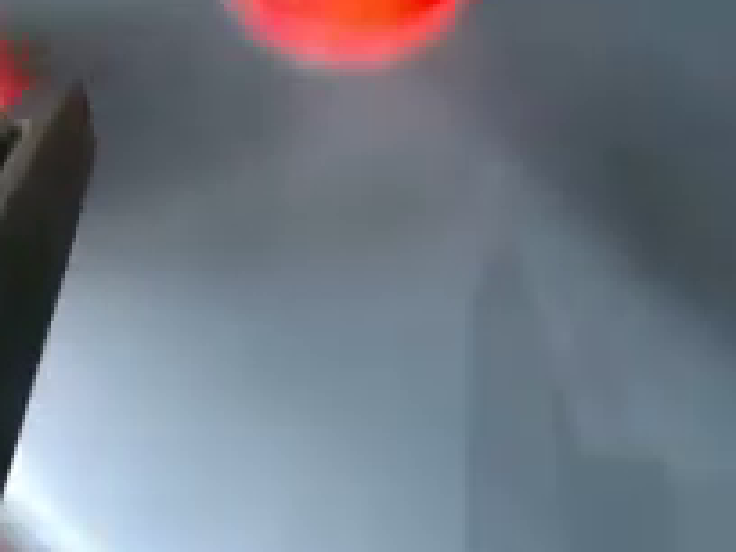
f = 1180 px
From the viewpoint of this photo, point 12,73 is 0.288 metres away.
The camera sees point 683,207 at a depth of 0.276 metres.
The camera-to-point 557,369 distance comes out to 0.266 metres.
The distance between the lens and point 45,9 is 0.294 metres.
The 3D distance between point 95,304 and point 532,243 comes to 0.100 metres.
